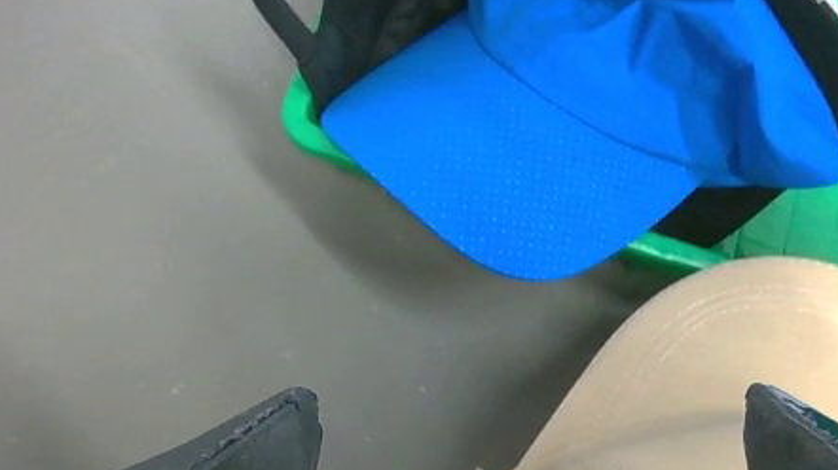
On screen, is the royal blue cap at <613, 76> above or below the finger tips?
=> above
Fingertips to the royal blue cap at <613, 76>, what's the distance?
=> 21.4 centimetres
